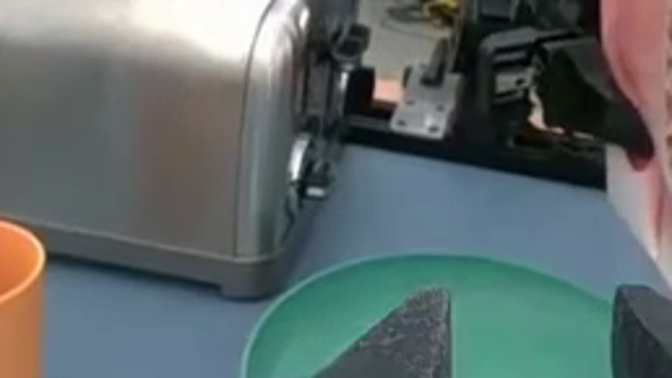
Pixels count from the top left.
Of the point at (222, 11) and the point at (509, 173), the one nearer the lens is the point at (222, 11).
The depth of the point at (350, 76) is 71.6 cm.
The camera is separated from the point at (6, 37) by 51.5 cm.
From the camera's viewpoint, the closer of the point at (438, 209) and the point at (53, 199) is the point at (53, 199).
Measured in 3D, the distance from the point at (350, 76) to the point at (311, 84) is 15.1 cm.
The depth of the point at (311, 84) is 57.0 cm.
